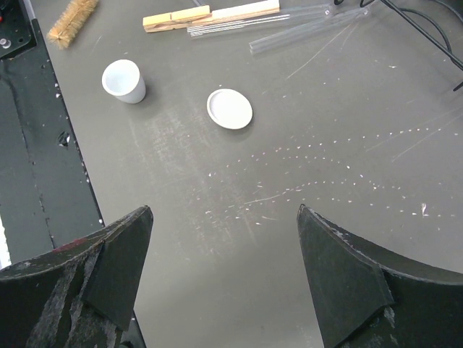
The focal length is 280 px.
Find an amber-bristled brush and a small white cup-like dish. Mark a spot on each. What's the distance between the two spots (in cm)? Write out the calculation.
Amber-bristled brush: at (73, 18), depth: about 38.2 cm
Small white cup-like dish: at (123, 81), depth: about 33.3 cm
Difference in the image plane: about 13.6 cm
Depth difference = 38.2 - 33.3 = 4.9 cm
Distance = sqrt(difference in the image plane^2 + depth difference^2) = sqrt(13.6^2 + 4.9^2) = 14.5 cm
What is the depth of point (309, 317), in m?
0.270
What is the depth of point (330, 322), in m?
0.103
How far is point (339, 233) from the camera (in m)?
0.106
